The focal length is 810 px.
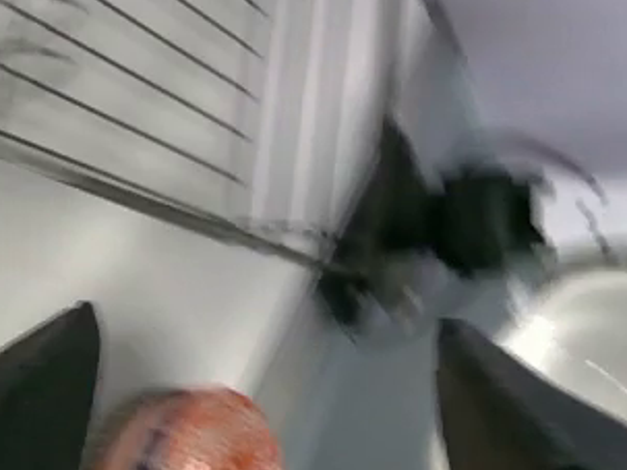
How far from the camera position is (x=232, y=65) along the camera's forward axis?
556 mm

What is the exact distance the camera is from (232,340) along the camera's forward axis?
552 millimetres

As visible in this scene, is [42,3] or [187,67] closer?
[42,3]

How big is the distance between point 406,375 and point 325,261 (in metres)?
0.189

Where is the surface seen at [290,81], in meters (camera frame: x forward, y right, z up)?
(0.621, -0.018, 0.117)

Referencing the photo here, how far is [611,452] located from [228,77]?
0.490 metres

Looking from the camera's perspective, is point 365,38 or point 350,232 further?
point 365,38

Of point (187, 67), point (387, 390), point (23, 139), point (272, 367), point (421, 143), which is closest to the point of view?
point (23, 139)

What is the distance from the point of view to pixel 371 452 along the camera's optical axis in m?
0.717

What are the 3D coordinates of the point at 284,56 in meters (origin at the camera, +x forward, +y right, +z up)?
(0.613, -0.022, 0.134)

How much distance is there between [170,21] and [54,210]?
149mm

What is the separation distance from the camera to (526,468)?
8.9 cm

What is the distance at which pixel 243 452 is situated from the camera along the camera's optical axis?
0.419 metres

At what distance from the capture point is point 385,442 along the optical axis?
741 millimetres

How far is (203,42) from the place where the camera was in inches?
20.78

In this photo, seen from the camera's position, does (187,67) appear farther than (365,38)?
No

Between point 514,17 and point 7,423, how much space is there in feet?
2.726

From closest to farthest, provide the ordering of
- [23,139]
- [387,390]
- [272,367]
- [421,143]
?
[23,139], [272,367], [387,390], [421,143]

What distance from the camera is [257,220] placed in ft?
1.899

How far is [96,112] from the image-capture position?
0.440 m

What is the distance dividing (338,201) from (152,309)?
0.238 m

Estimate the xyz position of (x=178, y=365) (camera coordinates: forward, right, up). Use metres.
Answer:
(0.506, -0.084, -0.081)

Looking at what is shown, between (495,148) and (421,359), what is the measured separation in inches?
12.48
